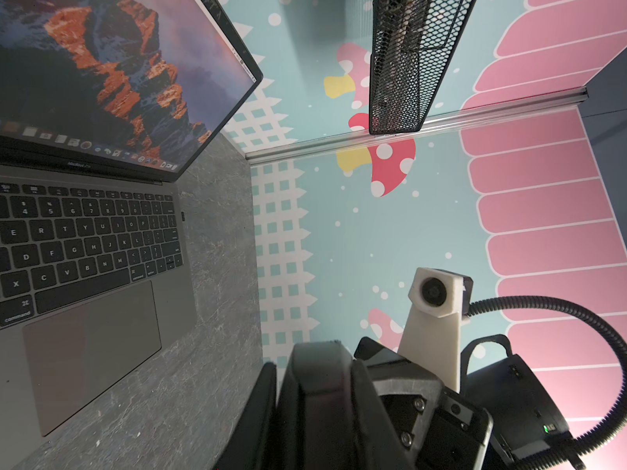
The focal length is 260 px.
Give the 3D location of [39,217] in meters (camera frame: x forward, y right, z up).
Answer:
(0.223, -0.236, 0.014)

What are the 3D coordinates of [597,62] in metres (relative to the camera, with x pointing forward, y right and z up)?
(0.626, 0.679, 0.389)

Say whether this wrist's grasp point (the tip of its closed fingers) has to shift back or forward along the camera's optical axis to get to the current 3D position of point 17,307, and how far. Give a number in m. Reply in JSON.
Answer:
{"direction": "forward", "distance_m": 0.106}

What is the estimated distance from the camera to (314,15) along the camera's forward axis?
42.3cm

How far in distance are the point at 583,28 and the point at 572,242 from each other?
0.450m

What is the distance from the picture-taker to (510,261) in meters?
0.693

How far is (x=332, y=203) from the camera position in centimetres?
79.0

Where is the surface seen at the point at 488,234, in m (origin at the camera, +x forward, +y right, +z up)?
(0.711, 0.469, 0.003)

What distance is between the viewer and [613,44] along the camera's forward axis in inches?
22.77

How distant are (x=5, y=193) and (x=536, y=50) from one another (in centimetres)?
88.3

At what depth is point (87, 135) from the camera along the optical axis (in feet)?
0.790

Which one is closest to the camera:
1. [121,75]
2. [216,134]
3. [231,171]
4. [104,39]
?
[104,39]

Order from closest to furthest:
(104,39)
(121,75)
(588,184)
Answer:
1. (104,39)
2. (121,75)
3. (588,184)

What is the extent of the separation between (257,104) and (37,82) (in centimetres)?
47.8

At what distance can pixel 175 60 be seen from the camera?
249mm

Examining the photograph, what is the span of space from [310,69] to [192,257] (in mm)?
416

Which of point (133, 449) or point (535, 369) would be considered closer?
point (133, 449)

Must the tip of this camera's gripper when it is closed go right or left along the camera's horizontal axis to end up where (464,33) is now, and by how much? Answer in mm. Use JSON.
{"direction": "right", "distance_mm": 293}

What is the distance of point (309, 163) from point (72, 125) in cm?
64.1

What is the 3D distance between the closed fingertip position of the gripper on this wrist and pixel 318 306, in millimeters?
670

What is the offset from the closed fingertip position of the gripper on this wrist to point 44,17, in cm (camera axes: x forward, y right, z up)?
(6.1, -16.7, 17.5)

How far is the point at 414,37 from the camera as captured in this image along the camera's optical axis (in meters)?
0.280

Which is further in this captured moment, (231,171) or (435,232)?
(435,232)

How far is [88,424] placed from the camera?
0.249 metres

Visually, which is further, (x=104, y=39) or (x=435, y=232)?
(x=435, y=232)

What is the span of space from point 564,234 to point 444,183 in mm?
312

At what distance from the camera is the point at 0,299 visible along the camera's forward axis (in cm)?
19.4
